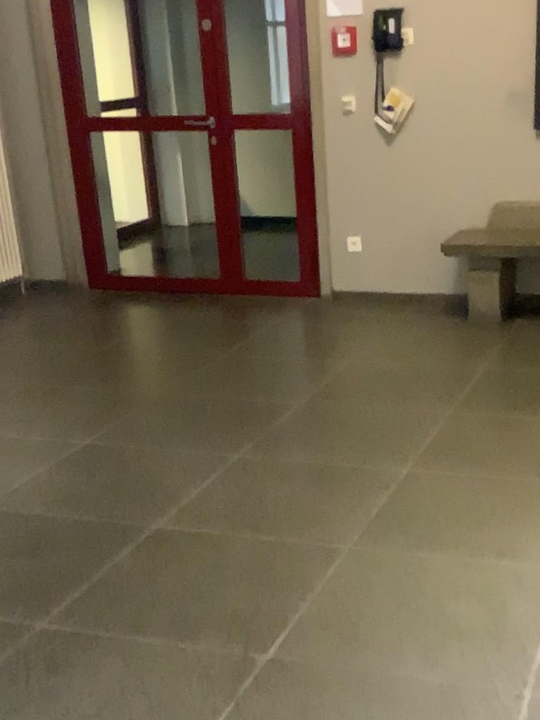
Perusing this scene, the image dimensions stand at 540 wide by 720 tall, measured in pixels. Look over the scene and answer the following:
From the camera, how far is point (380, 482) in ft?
12.7

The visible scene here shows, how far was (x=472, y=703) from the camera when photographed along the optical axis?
251 cm

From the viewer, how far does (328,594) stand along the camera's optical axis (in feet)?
10.1

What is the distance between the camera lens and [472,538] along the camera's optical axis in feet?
11.0

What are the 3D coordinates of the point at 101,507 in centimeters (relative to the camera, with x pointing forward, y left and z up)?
(381, 58, -52)

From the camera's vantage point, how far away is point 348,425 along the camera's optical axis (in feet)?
14.6

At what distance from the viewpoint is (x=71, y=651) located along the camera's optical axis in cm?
290

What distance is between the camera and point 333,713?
99.5 inches

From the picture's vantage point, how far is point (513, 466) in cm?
391

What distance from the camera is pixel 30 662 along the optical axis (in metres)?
2.87
